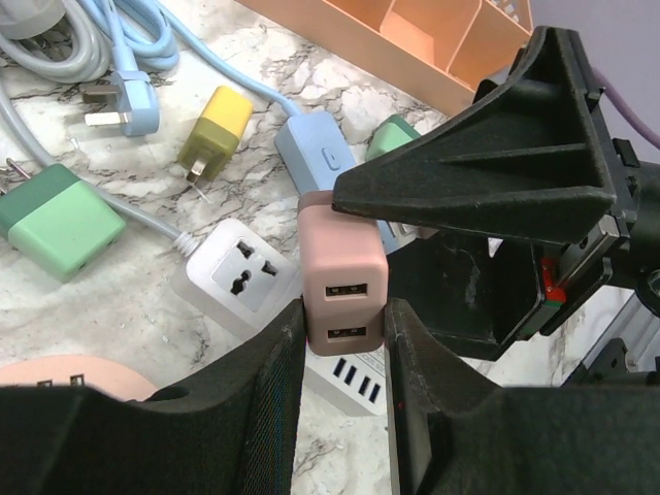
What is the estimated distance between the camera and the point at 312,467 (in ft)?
0.936

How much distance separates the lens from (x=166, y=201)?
28.8 cm

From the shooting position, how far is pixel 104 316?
0.251 meters

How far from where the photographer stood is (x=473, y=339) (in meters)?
0.192

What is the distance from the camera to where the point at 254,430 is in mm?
75

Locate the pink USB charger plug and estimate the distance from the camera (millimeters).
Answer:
[339, 270], 131 millimeters

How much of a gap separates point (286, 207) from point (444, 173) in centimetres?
20.1

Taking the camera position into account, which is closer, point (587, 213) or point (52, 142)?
point (587, 213)

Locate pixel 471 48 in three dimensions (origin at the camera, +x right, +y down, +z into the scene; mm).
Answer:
(150, -210, 462)

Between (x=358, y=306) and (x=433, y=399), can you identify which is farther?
(x=358, y=306)

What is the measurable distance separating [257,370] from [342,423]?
0.786 feet

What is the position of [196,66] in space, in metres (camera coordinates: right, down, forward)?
(-0.094, -0.129, 0.327)

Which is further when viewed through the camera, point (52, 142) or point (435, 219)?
point (52, 142)

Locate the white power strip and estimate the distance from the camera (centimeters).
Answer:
(237, 270), 26.5 centimeters

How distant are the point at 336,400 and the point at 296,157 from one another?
0.560ft

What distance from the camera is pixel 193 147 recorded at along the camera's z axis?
27.8 cm

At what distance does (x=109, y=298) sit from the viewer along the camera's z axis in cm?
25.5

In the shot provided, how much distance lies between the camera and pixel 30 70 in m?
0.268

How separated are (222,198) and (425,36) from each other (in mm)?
286
